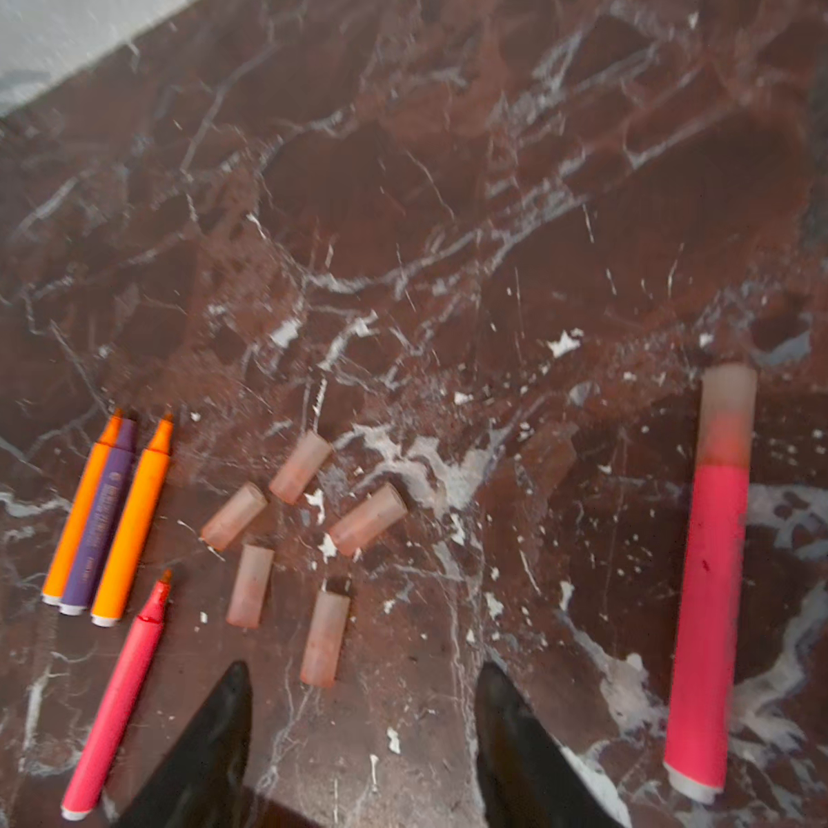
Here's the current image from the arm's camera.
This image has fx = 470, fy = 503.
(1) Passing an item from the spot of the red-pink pen @ x=146, y=628 to the spot of the pinkish pen cap @ x=312, y=450, which image direction does it move: left or right? Answer in JSON.
Solution: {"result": "right"}
(2) Would pushing the purple pen @ x=91, y=553 toward the gripper mean moving it rightward in the camera's view? Answer in JSON.
Solution: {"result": "yes"}
(3) If the image is revealed gradually from the bottom up, which of the pinkish pen cap @ x=312, y=450 or the red-pink pen @ x=146, y=628 appears last? Answer in JSON.
Solution: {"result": "the pinkish pen cap"}
(4) Exchanging the red-pink pen @ x=146, y=628 with the pinkish pen cap @ x=312, y=450, does the red-pink pen @ x=146, y=628 travel toward the image's left or right side? Answer in JSON.
Solution: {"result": "right"}
